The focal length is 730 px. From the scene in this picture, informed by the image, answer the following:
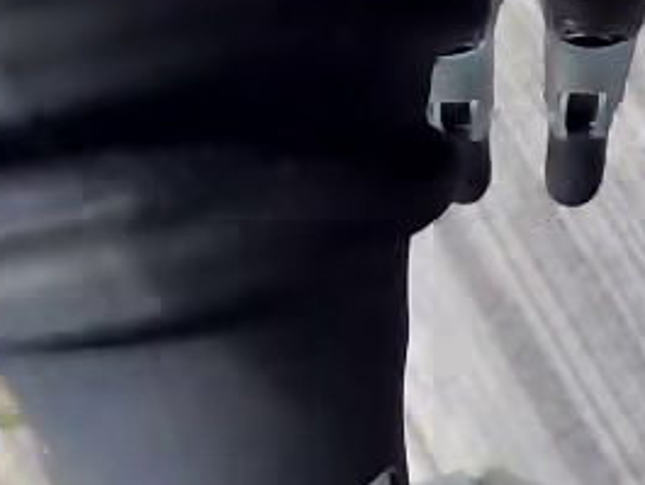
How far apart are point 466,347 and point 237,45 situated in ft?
1.656

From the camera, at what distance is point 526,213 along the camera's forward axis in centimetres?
50.3

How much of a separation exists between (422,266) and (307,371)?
522 millimetres

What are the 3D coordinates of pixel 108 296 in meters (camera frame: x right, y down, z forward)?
(-0.013, 0.004, 0.050)

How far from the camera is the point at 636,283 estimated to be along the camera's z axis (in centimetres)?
44.0

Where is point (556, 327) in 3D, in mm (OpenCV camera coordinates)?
(157, 56, 479)

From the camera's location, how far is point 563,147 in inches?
6.50

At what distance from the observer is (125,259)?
49 mm

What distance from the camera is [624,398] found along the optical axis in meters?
0.438

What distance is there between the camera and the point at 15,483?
38.58 inches

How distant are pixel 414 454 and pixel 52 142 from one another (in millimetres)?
550

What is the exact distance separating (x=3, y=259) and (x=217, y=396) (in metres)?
0.016

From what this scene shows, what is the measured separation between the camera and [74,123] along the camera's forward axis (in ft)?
0.159

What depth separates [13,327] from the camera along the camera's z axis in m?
0.053

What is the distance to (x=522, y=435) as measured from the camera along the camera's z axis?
49.2 centimetres

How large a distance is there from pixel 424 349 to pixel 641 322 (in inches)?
7.03

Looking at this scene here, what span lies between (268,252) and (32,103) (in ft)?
0.051

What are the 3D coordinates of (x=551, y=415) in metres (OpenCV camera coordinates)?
(0.154, 0.116, 0.475)
